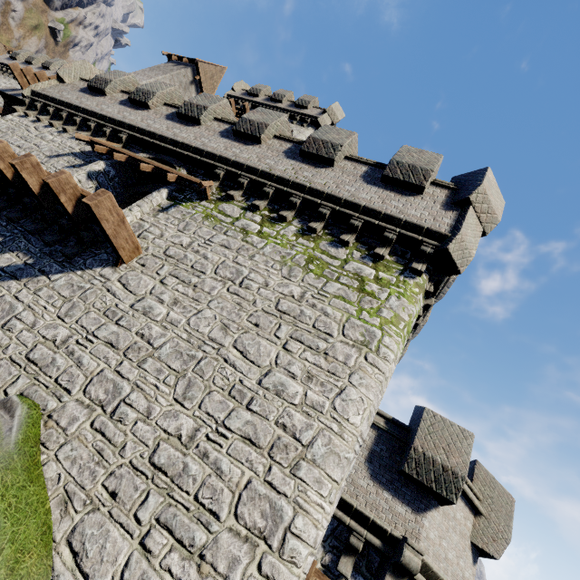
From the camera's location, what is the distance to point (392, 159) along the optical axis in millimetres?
9117

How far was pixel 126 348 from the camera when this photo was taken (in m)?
5.93

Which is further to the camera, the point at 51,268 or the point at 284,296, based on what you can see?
the point at 51,268

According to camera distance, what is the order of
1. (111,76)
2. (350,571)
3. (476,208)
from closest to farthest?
(350,571), (476,208), (111,76)

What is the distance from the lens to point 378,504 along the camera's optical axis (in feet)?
24.0

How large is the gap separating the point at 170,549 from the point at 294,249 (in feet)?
20.7

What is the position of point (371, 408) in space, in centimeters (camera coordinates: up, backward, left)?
(-223, -548, -153)

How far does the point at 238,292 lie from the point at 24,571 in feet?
17.1

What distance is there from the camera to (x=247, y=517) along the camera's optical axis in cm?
423

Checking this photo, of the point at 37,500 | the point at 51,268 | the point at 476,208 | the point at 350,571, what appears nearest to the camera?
the point at 37,500

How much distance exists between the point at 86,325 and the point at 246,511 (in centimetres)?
492

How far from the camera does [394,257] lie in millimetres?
7727

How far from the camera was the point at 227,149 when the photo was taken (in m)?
10.5

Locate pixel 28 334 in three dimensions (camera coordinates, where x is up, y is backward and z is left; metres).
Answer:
(-0.94, -6.10, 5.50)

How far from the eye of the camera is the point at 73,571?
12.6ft

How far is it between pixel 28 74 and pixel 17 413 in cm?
2344

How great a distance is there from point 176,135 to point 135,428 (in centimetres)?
1051

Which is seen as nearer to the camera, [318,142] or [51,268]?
[51,268]

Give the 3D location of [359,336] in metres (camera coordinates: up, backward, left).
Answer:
(-0.99, -6.18, -1.48)

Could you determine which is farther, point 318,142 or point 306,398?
point 318,142

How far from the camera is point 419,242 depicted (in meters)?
7.63

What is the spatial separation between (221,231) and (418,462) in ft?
26.5

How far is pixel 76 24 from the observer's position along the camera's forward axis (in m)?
78.4
